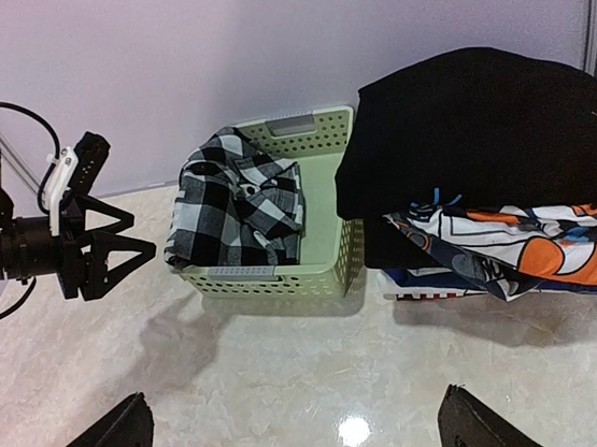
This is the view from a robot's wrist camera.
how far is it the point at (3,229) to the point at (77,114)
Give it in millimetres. Roughly 456 millimetres in a straight line.
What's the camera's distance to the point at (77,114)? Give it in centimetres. Looks like 61.0 centimetres.
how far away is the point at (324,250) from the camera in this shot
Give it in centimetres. It's about 47.1 centimetres away.
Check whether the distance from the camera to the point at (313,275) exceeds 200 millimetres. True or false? true
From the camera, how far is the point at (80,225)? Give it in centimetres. 30.5 centimetres or so.
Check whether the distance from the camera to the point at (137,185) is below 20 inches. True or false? false
